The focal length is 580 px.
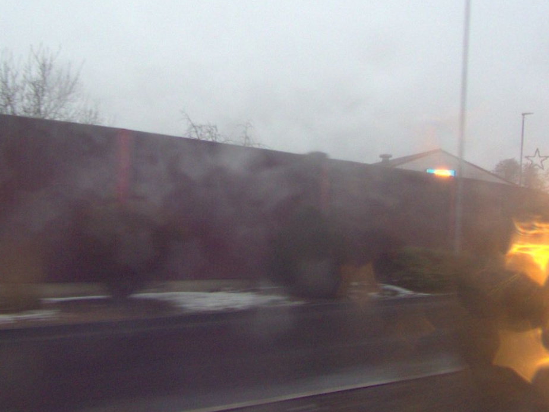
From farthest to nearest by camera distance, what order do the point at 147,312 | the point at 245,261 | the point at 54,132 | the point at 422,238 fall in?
the point at 422,238 > the point at 245,261 > the point at 54,132 > the point at 147,312

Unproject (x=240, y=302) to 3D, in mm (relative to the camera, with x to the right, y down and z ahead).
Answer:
(-663, 1746, 11036)

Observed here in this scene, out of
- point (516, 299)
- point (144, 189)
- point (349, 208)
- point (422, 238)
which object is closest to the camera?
point (516, 299)

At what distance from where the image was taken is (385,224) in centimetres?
1762

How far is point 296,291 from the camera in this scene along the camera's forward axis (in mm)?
12679

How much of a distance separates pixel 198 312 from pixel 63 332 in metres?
2.49

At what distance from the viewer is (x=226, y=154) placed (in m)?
13.5

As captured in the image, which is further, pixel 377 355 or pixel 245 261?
pixel 377 355

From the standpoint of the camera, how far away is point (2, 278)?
8819 millimetres

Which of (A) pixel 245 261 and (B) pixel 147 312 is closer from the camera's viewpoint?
(B) pixel 147 312

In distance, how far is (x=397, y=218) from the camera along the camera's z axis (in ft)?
59.1

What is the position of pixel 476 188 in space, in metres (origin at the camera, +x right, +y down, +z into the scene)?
(6.59, -0.54, 21.04)

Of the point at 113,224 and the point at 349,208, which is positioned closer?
the point at 113,224

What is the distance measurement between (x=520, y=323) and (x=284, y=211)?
1003 centimetres

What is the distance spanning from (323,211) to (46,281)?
5995 millimetres

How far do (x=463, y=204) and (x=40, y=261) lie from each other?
14491mm

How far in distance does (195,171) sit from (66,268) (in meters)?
3.59

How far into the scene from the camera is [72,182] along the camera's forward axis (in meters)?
10.9

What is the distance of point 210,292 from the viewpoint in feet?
38.5

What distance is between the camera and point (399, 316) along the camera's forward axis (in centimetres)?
1563

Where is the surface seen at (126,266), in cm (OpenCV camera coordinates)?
(-258, 101, 991)

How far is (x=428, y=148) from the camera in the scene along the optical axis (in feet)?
170

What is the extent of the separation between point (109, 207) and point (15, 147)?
218cm
